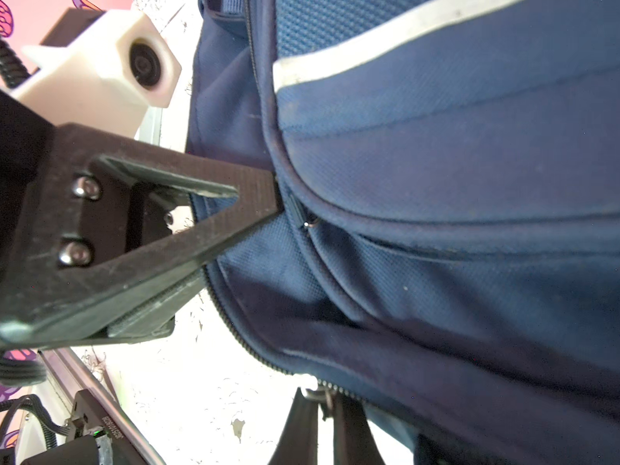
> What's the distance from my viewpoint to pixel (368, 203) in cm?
6.6
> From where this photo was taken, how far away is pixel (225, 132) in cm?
10.9
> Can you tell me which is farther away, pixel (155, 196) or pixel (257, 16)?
pixel (155, 196)
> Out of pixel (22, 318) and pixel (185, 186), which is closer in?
pixel (22, 318)
